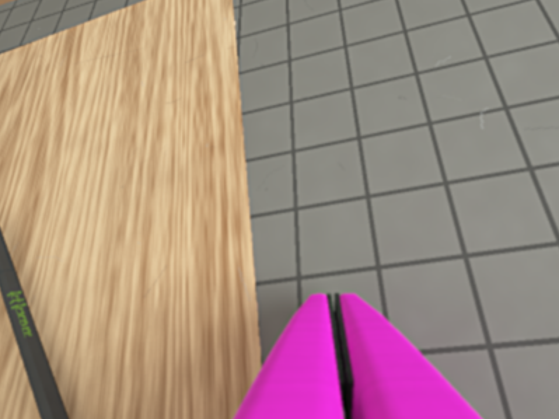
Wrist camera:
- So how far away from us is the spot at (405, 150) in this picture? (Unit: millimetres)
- approximately 145 mm
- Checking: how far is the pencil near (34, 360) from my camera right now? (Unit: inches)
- approximately 5.7 in
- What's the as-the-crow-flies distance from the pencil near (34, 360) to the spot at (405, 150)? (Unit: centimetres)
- approximately 15.5 cm
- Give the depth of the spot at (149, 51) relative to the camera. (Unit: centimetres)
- approximately 22.8 cm
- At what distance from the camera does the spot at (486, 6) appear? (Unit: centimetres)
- approximately 16.5 cm
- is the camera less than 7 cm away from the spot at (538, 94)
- no
